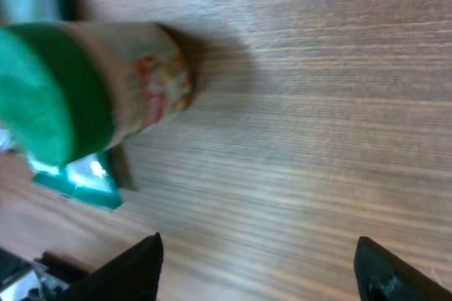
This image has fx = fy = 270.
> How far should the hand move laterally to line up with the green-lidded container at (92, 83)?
Left 2.9 inches.
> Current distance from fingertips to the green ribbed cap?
3.9 inches.
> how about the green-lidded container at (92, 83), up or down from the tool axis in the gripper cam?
Up.
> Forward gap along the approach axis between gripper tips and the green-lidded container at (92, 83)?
1.9 inches.
